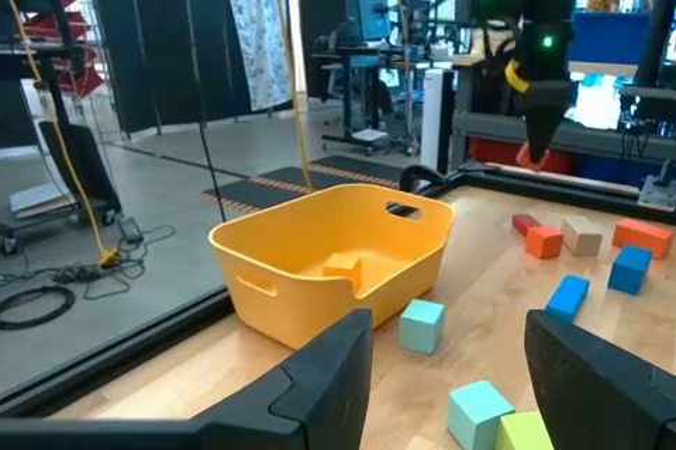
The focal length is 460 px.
[request] In this photo, with respect to the small orange cube at (344,265), does the light-blue cube at (479,405) appear left or right?
[reply] right
[request] Take the light-blue cube at (479,405) as the reference point: in the frame, is the small orange cube at (344,265) up or down from it?
[reply] up
[request] Pretend the robot grabs the light-blue cube at (479,405) and brings it to the yellow tray at (276,245). Does the gripper carry it left or right in the frame?
[reply] left
[request] In the displayed image, does the yellow tray at (276,245) lie down or up relative to the light-blue cube at (479,405)?
[reply] up
